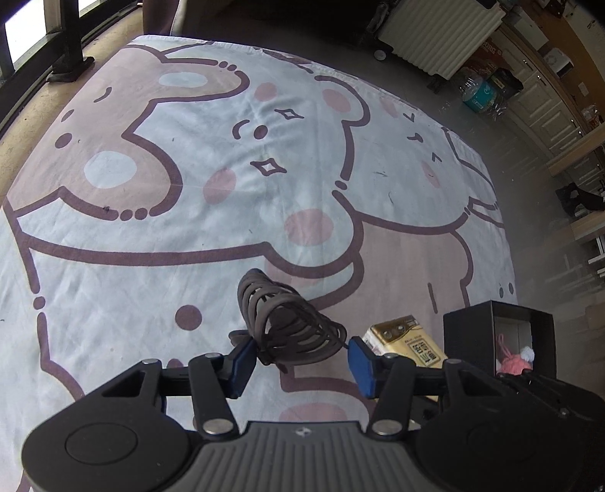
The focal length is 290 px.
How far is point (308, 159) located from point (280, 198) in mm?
69

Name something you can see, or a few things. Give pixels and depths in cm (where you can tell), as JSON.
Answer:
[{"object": "cartoon-print sheet", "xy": [149, 188], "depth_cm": 24.0}, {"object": "water bottle pack", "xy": [479, 92]}, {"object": "white radiator", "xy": [437, 31]}]

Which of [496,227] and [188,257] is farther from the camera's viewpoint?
[496,227]

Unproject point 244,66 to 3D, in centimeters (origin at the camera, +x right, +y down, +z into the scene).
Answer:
(-8.3, -26.6, 35.6)

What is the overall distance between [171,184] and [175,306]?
117mm

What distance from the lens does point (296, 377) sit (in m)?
0.22

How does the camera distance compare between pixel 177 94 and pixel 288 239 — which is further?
pixel 177 94

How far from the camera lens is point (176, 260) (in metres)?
0.22

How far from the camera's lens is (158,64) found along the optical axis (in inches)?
12.38

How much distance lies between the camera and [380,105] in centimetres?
42.1

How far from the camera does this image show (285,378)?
0.21 meters

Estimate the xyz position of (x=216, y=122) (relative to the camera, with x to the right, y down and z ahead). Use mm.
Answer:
(-97, -144, 298)

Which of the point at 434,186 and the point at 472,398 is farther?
the point at 434,186

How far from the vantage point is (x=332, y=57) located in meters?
0.81

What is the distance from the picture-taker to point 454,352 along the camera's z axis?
0.855 feet

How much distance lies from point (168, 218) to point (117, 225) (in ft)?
0.16

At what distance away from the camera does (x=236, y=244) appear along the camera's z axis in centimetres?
24.5

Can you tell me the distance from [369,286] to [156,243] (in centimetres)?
20.1
